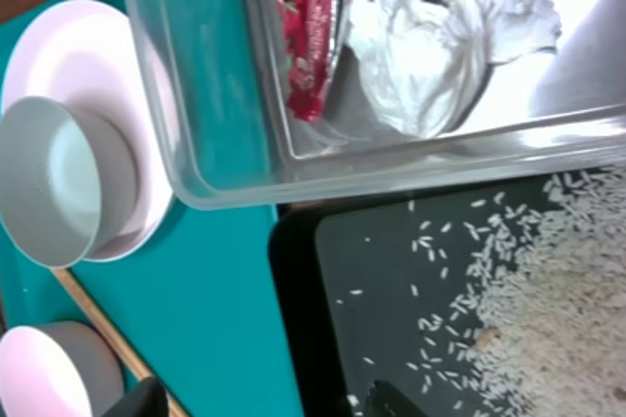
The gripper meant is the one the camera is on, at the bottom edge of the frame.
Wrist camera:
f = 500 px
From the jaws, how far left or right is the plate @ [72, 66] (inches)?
left 5.8 inches
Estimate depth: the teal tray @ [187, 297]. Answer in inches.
roughly 14.2 inches
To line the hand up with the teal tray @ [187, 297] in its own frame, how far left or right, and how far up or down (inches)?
left 2.2 inches, down 5.0 inches
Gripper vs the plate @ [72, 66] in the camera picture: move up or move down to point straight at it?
up
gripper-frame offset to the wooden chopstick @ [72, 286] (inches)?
left 6.3 inches, down 5.8 inches, forward 11.1 inches
